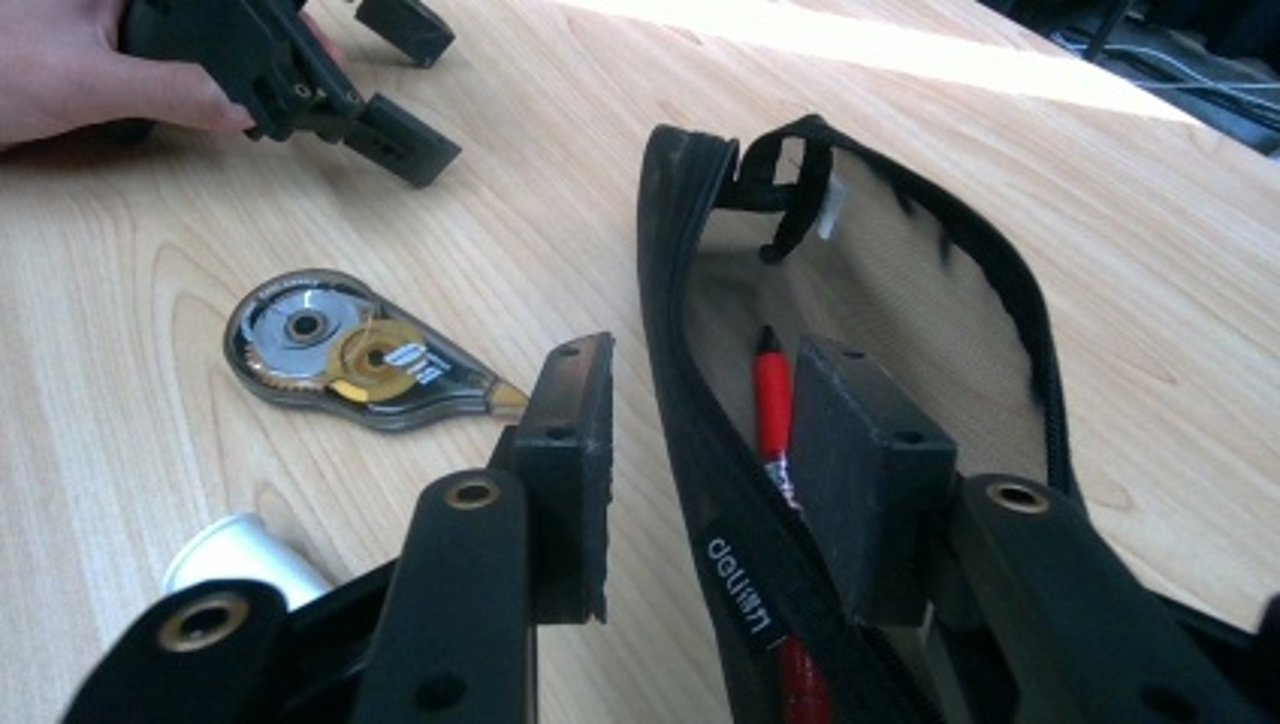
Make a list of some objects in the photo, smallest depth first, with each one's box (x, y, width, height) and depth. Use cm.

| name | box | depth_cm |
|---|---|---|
| black pencil case | [637, 115, 616, 606] | 8.8 |
| red pen | [755, 326, 78, 398] | 11.4 |
| white cylindrical object | [163, 513, 169, 96] | 16.0 |
| correction tape dispenser | [223, 268, 305, 163] | 20.9 |

